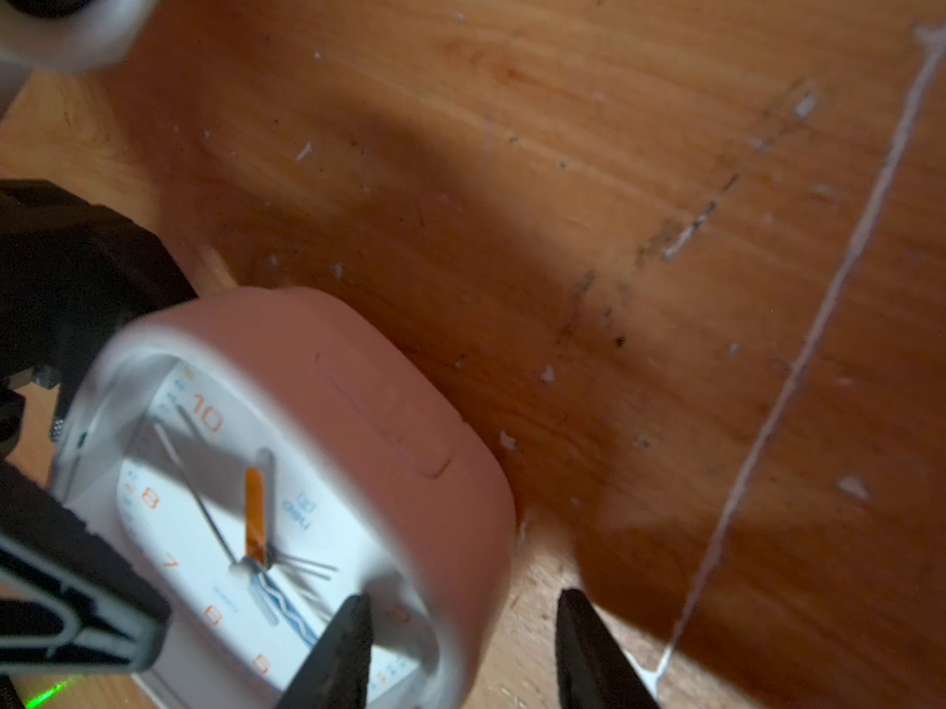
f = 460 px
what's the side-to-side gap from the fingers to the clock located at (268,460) 4.7 cm to the left
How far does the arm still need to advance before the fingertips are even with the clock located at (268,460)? 2.2 cm
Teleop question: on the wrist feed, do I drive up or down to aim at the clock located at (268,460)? Up
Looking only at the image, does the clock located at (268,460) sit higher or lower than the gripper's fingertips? Higher
